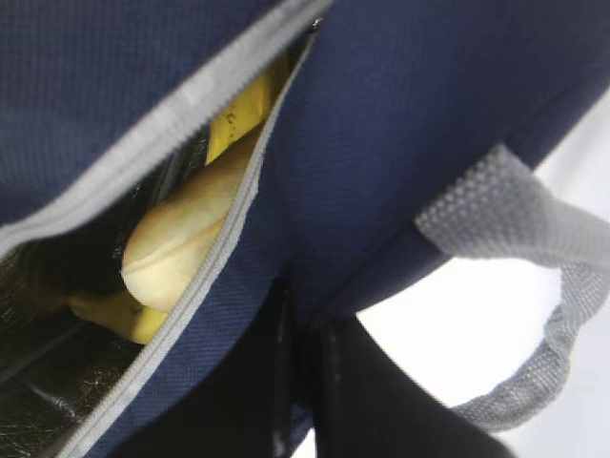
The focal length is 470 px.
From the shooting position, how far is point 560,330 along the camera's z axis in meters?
0.293

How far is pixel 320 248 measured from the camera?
107mm

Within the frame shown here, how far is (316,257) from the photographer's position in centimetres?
10.8

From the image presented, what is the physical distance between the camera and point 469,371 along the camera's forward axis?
30.6 centimetres

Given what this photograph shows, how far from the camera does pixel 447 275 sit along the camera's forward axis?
0.959ft

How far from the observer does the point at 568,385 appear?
0.992 feet

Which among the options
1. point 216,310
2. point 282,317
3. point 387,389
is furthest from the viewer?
point 216,310

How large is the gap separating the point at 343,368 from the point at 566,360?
0.279 meters

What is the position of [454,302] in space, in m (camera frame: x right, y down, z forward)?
(0.093, 0.057, 0.295)

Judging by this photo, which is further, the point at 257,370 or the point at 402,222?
the point at 402,222

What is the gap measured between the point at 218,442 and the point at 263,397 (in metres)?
0.012

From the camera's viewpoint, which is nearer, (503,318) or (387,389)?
(387,389)

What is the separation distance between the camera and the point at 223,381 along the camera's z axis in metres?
0.074

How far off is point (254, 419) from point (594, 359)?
0.306 meters

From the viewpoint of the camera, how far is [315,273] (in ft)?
0.355

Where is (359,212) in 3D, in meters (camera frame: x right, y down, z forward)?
(0.012, 0.000, 0.102)

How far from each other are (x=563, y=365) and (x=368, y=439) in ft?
0.965
